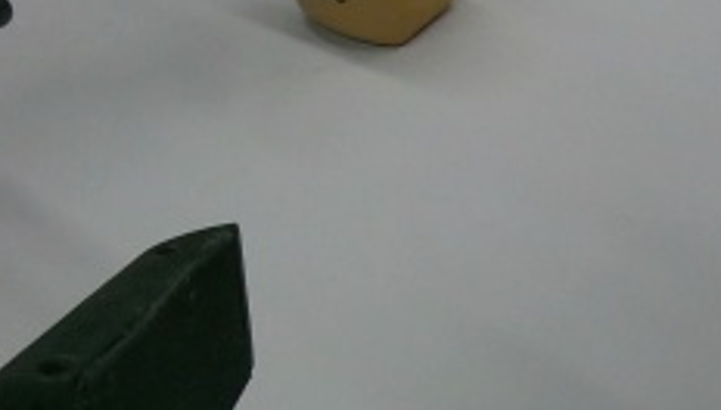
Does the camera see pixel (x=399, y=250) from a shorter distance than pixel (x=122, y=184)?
yes
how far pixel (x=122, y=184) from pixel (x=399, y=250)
around 126 millimeters
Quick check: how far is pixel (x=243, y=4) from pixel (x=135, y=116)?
around 97 millimeters
